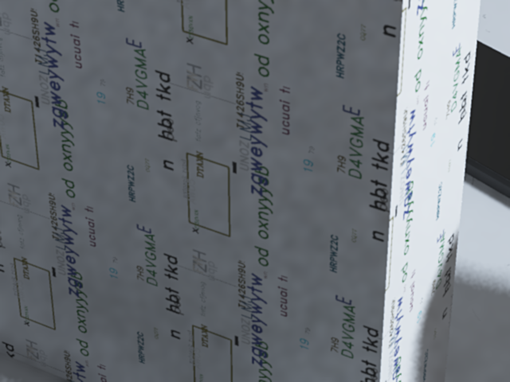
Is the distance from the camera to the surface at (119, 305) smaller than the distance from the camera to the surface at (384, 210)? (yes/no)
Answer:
no
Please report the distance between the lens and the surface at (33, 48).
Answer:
The depth is 506 mm.
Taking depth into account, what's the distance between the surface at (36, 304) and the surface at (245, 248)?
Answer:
~98 mm
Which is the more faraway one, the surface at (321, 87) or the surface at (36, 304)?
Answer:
That would be the surface at (36, 304).
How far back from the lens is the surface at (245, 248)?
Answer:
The depth is 510 mm.
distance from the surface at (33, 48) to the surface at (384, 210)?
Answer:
Approximately 116 mm.
